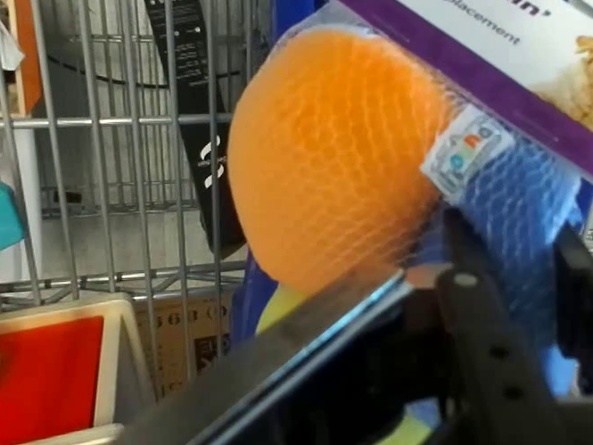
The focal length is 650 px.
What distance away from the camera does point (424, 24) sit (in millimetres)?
161

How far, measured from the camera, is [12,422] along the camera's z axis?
33.5 cm

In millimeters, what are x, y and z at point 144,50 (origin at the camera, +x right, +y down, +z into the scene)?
(-221, -256, 1001)

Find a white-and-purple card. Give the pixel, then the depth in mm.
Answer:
[519,42], 159 mm

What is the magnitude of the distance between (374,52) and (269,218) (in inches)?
1.91

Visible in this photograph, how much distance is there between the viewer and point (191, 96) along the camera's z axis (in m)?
0.83

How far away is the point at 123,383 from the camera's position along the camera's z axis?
36.1 centimetres

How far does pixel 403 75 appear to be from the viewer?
0.15 m

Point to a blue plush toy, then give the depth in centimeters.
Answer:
(523, 193), 14.2 centimeters

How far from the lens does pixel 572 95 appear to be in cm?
15.0

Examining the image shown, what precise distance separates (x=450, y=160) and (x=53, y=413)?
0.864 feet

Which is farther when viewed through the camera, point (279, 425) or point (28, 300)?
point (28, 300)

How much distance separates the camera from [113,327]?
0.38 meters

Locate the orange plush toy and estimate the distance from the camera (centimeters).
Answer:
(341, 158), 15.5 centimeters

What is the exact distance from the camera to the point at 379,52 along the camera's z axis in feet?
0.51

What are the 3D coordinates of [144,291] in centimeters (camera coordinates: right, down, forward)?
(-8.9, 4.0, 41.2)

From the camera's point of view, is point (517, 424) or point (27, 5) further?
point (27, 5)

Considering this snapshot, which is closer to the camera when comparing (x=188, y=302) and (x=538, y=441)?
(x=538, y=441)

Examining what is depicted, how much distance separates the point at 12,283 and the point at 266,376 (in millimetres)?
349
